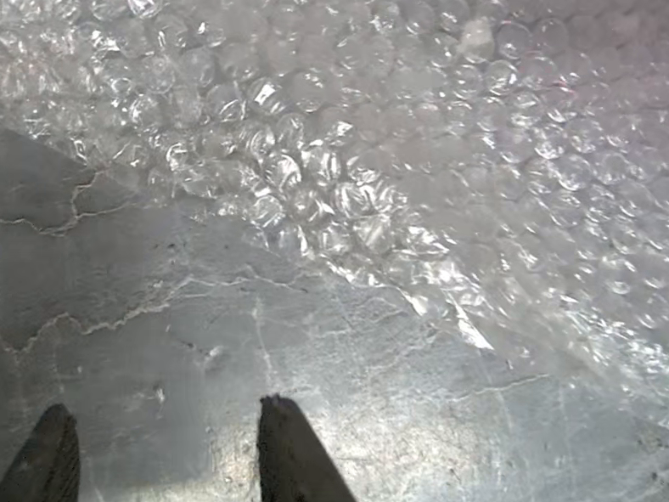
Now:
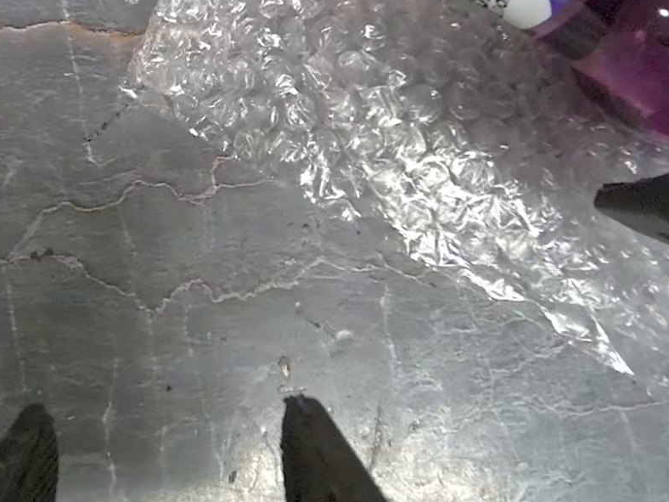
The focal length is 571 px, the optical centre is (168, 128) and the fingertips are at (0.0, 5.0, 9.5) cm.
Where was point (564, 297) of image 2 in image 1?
[418, 279]
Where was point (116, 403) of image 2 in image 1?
out of view
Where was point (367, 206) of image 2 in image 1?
[220, 205]
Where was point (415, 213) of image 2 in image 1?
[268, 207]
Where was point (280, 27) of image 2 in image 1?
[116, 30]
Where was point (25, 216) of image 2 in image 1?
out of view
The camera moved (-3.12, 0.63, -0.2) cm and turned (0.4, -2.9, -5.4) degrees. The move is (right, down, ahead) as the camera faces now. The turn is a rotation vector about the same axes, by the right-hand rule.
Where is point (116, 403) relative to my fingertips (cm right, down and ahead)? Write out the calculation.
Match in image 1: out of view, so can't triangulate
Depth by eye ~ 14.5 cm
Right of the camera ~ -1.3 cm
Down from the camera ~ 6.5 cm
From the fingertips = (right, down, depth) - fingertips = (-1.3, 6.5, 14.5) - (0.0, 5.0, 9.5) = (-1.3, 1.5, 5.0) cm
If I closed now, would that point be between the fingertips? no
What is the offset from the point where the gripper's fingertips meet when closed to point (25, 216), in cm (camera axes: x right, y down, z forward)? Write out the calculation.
Match in image 1: out of view, so can't triangulate
Depth by eye ~ 14.8 cm
Right of the camera ~ -3.7 cm
Down from the camera ~ 2.1 cm
From the fingertips = (right, down, depth) - fingertips = (-3.7, 2.1, 14.8) - (0.0, 5.0, 9.5) = (-3.7, -2.9, 5.3) cm
If I closed now, would that point be between the fingertips? no
